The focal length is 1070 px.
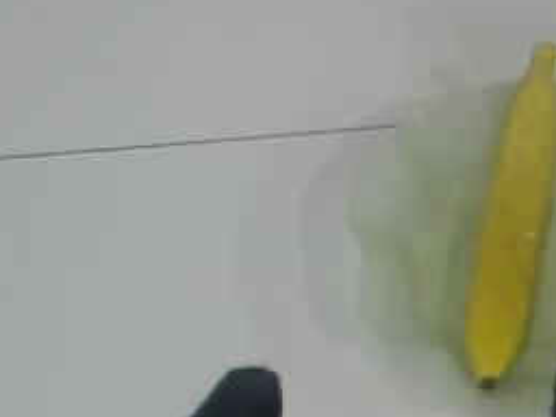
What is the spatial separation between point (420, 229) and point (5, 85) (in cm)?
29.0

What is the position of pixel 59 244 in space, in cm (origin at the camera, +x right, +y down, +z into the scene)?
(-12.9, 2.1, 66.0)

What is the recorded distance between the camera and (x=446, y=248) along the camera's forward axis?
64.3 centimetres

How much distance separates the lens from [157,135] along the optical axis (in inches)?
27.41

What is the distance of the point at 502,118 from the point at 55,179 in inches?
10.98

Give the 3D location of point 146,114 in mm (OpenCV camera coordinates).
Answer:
(-85, -62, 705)

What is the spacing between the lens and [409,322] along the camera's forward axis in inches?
24.17

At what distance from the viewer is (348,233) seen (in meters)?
0.654

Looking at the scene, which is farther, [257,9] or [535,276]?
[257,9]

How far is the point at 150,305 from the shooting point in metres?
0.637

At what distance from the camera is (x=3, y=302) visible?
2.107ft

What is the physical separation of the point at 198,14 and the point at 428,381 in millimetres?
306

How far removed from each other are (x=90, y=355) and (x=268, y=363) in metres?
0.100

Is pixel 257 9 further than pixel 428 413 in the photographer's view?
Yes

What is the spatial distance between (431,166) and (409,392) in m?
0.137

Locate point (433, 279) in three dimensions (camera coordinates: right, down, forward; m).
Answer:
(0.093, 0.042, 0.634)

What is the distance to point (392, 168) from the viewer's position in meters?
0.633

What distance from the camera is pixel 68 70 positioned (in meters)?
0.726

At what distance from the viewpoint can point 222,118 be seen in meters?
0.701

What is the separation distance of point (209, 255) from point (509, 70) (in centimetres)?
23.9

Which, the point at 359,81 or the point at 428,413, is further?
the point at 359,81
